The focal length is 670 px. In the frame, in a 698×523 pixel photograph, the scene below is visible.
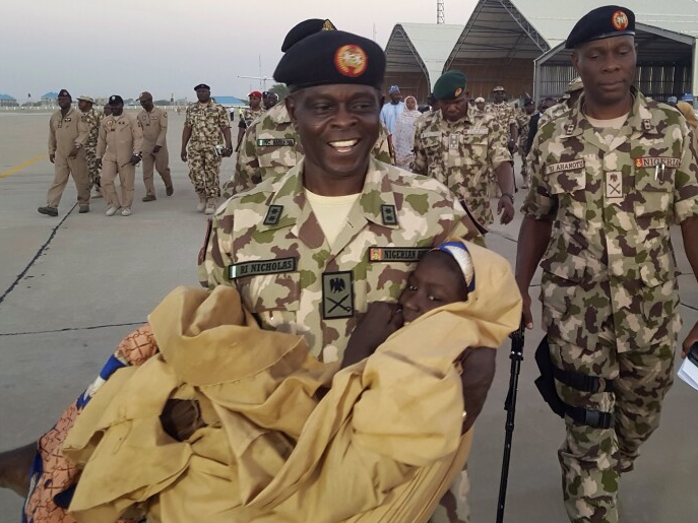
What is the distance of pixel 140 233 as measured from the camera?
8.95 m

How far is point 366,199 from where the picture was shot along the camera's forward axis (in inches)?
71.9

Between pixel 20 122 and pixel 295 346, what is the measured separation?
2199 inches

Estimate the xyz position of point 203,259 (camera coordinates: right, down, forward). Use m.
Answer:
(-0.41, -0.01, 1.89)

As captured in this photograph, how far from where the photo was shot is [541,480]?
3124mm

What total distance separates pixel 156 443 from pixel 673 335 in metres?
1.82

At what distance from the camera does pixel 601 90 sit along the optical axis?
2.36 m

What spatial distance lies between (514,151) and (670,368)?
14.1 metres

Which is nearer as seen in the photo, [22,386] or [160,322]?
[160,322]

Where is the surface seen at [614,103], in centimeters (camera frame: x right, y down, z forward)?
(97, -58, 238)

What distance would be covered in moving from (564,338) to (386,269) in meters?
1.02

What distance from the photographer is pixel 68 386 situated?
167 inches

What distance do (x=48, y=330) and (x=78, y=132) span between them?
5990mm

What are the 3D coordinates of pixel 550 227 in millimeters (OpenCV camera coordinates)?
(828, -138, 2720)

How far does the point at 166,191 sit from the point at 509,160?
8.85 metres

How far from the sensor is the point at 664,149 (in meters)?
2.32

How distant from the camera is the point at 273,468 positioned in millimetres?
1449

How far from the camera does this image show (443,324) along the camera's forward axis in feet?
4.82

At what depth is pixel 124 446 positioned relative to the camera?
4.99 feet

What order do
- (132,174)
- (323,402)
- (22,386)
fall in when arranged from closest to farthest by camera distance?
(323,402) < (22,386) < (132,174)

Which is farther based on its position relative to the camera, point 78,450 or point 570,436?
point 570,436

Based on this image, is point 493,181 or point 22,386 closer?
point 22,386

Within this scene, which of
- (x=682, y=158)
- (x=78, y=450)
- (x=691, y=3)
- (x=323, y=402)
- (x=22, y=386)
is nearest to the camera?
(x=323, y=402)
